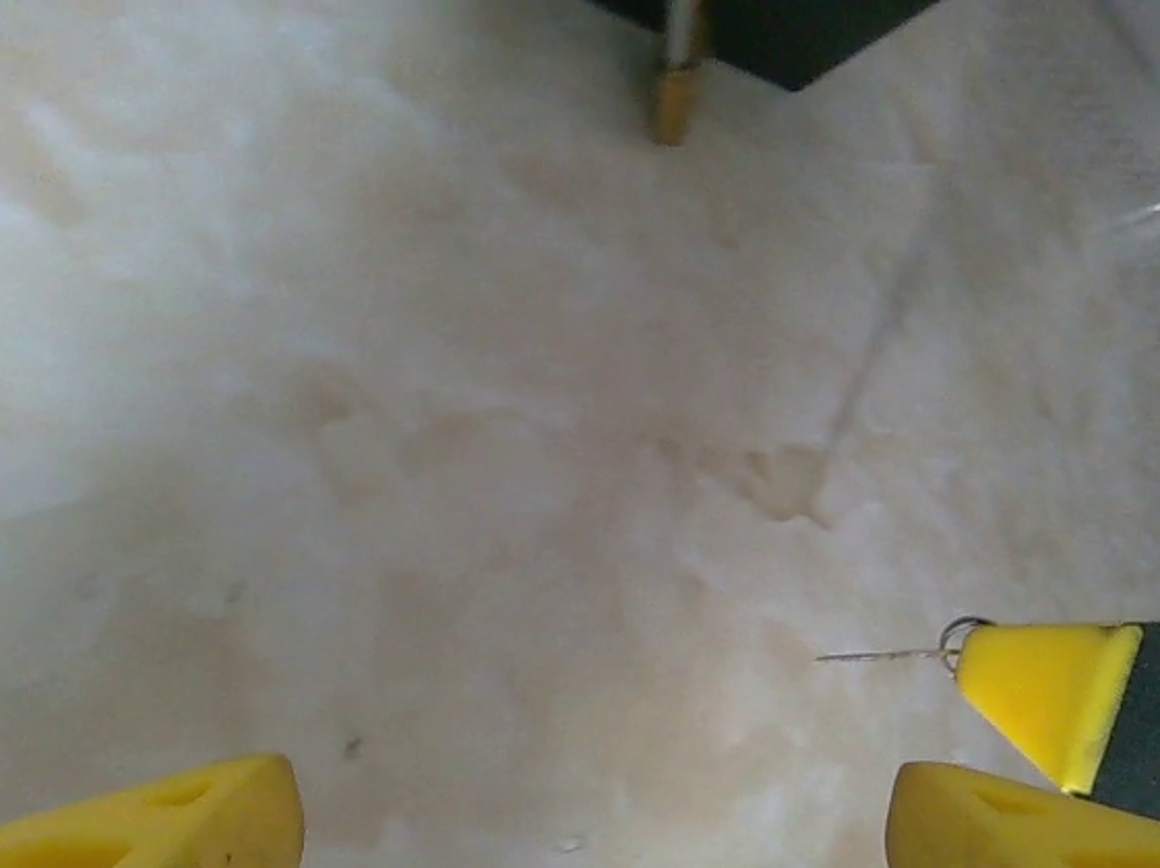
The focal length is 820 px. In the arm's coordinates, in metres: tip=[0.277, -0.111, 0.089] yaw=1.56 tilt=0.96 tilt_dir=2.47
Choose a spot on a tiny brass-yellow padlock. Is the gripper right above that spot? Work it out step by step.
Tiny brass-yellow padlock: at (675, 94)
Where the gripper would land: (320, 762)
Gap right in the picture ~ 0.073 m
Gap up in the picture ~ 0.172 m
Picture right, in the arm's axes = (cos(yaw), sin(yaw)) = (cos(1.56), sin(1.56)) = (0.011, 1.000)
Picture up, in the arm's axes = (-sin(yaw), cos(yaw)) = (-1.000, 0.011)
Move = gap right * picture right + gap up * picture up = 0.073 * (0.011, 1.000) + 0.172 * (-1.000, 0.011) = (-0.171, 0.075) m
Goal = tip + move = (0.277, -0.111) + (-0.171, 0.075) = (0.106, -0.036) m
Distance to move = sqrt((-0.171)**2 + 0.075**2) = 0.187 m
Lined up (within 0.02 m)? 0.187 >= 0.02, so no
